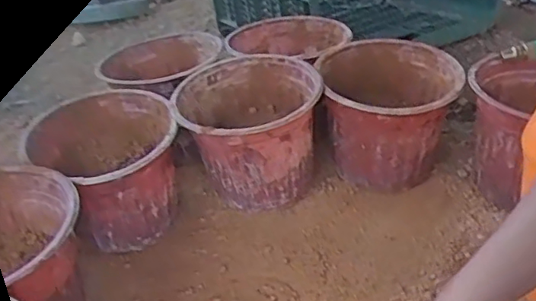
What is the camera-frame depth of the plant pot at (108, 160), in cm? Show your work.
Opposite edges: (107, 89), (107, 251)
True size across the view ≈ 19.2 cm
Size in the image = 251 − 89 = 162 px
Focal length ≈ 570 px
Distance from the camera = focal length × true size ÷ size in the image = 570 × 19.2 ÷ 162 = 67.6 cm
